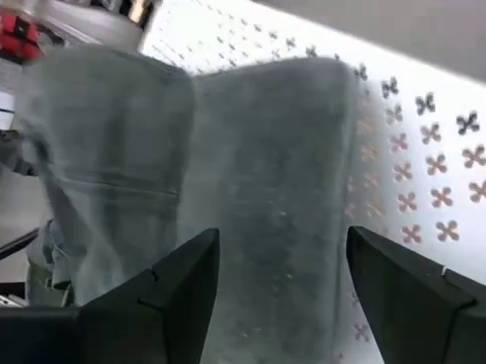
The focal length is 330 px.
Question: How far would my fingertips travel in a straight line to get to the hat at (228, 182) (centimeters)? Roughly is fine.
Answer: 5 centimeters

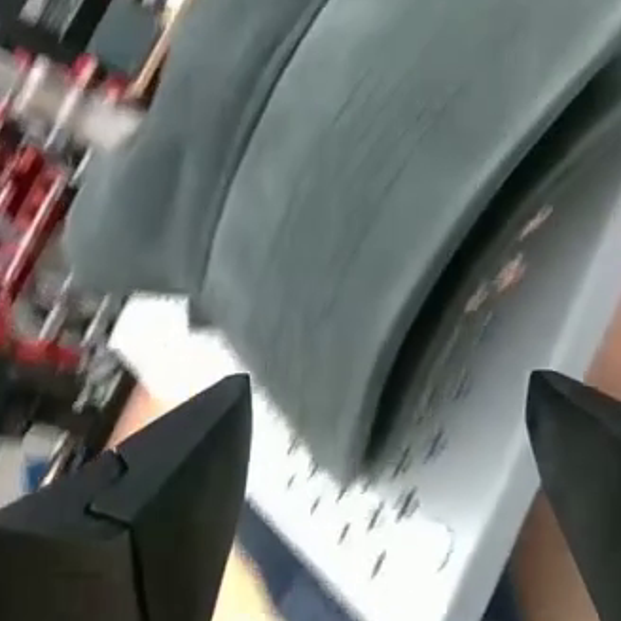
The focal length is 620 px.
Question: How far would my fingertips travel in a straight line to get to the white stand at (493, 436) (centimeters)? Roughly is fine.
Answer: 4 centimeters

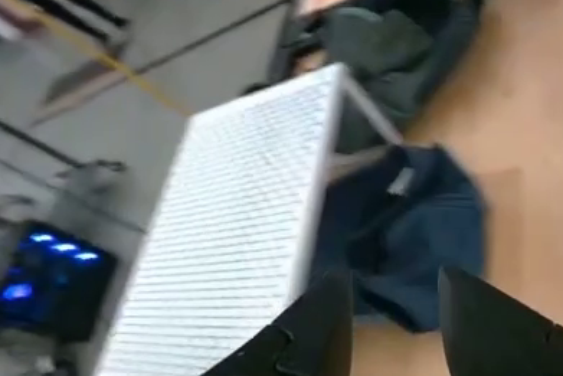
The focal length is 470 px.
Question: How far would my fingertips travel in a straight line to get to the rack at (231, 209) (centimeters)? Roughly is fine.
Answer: 34 centimeters

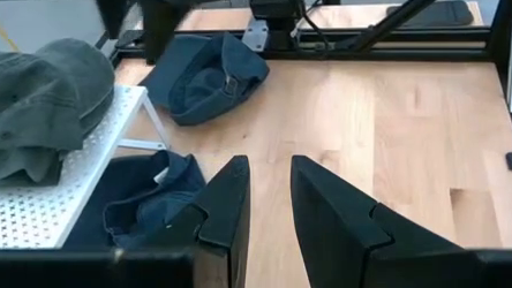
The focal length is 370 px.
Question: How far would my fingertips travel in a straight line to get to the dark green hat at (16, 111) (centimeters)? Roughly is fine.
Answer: 38 centimeters

